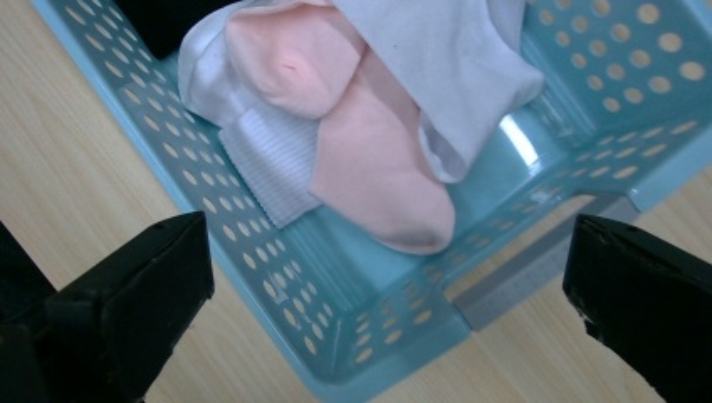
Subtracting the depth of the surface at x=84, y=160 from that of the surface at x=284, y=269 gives -4.5 cm.
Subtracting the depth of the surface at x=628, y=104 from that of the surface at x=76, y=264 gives 4.6 cm.
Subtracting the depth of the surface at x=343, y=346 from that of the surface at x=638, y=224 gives 4.4 cm.
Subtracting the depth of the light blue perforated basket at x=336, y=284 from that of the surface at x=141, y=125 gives -7.3 cm.
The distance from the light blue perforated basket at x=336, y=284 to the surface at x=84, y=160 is 18.0 cm.
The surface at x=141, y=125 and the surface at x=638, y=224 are 27.4 cm apart.
